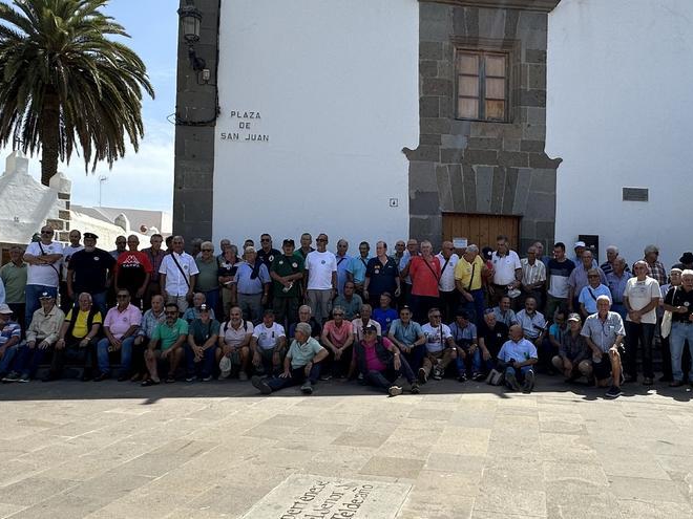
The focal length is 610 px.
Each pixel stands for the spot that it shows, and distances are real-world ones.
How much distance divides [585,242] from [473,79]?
3.42m

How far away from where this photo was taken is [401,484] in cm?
394

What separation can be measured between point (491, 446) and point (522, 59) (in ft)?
25.1

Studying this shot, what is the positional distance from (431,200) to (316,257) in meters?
2.50

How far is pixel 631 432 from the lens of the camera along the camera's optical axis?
5310 mm

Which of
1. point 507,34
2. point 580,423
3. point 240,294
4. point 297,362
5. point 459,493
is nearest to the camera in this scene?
point 459,493

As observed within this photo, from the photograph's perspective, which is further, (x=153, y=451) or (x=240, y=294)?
(x=240, y=294)

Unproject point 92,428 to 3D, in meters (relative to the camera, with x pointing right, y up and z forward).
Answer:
(-2.21, -1.48, 5.48)

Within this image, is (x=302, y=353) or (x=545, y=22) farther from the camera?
(x=545, y=22)

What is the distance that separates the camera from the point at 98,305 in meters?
8.58

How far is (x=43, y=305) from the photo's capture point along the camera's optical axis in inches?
325

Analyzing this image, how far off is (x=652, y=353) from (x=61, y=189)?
1752 cm

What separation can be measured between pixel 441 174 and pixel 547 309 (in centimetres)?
287

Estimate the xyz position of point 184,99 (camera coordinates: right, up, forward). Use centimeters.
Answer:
(-262, 260, 1009)

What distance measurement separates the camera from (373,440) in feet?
16.3

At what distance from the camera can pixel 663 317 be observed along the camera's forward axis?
781cm

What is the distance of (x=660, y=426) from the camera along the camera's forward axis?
5.56m

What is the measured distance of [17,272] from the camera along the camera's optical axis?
29.5ft

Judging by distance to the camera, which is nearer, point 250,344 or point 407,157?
point 250,344

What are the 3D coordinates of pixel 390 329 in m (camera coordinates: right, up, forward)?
(0.58, -0.93, 8.08)

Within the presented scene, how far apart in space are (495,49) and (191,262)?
20.6 ft

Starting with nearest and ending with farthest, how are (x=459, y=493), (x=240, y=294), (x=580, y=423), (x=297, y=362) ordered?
(x=459, y=493), (x=580, y=423), (x=297, y=362), (x=240, y=294)

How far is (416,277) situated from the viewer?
865 centimetres
